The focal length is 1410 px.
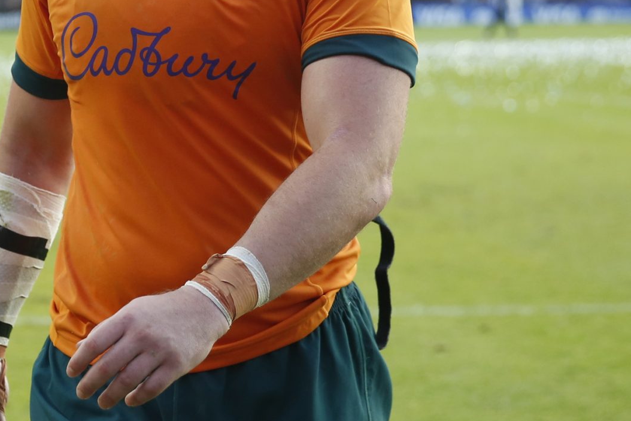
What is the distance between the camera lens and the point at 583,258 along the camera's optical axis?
389 inches

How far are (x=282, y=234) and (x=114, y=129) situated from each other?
525 mm

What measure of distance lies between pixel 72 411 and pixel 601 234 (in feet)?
27.7

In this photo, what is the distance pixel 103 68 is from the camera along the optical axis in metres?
2.61

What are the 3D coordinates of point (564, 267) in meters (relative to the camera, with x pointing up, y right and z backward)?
(-0.38, 1.67, -9.59)

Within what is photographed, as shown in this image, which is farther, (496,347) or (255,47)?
(496,347)

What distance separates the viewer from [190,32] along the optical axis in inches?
99.5

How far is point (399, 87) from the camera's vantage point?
245cm

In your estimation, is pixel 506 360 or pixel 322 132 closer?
pixel 322 132

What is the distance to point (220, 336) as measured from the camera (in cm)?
234

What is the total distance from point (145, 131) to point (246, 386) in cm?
51

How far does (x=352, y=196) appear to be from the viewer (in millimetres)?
2359

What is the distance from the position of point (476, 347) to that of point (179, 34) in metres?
5.17

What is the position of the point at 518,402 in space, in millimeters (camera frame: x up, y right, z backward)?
(-865, 921, -6524)

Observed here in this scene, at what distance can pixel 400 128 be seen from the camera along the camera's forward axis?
2.45 m

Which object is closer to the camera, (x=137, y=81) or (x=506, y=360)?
(x=137, y=81)

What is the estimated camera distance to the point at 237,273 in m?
2.24

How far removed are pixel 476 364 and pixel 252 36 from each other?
4.85 m

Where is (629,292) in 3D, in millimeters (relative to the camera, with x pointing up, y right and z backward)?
(-498, 1928, -8800)

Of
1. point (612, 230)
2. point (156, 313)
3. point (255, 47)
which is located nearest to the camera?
point (156, 313)

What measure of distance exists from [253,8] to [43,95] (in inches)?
25.5

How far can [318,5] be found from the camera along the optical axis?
8.15ft

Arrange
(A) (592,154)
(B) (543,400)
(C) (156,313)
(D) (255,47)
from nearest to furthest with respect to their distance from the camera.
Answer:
(C) (156,313), (D) (255,47), (B) (543,400), (A) (592,154)
